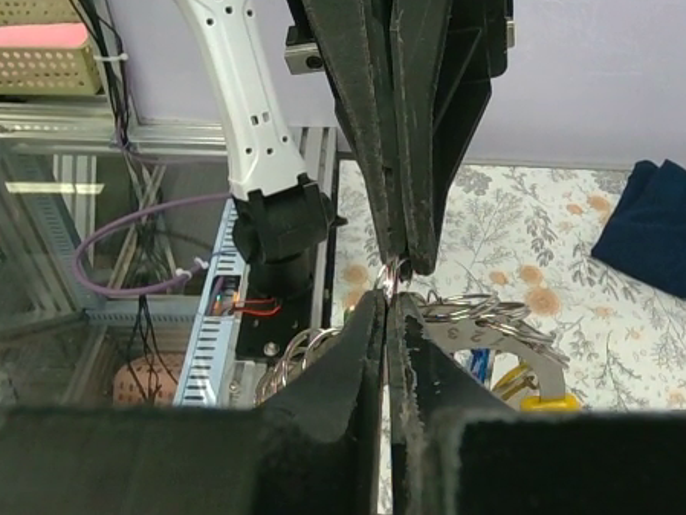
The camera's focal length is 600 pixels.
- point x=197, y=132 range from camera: 34.2 inches
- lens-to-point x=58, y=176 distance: 32.2 inches
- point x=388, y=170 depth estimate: 6.1 inches
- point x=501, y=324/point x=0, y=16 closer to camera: point x=501, y=324
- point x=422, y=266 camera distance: 6.3 inches
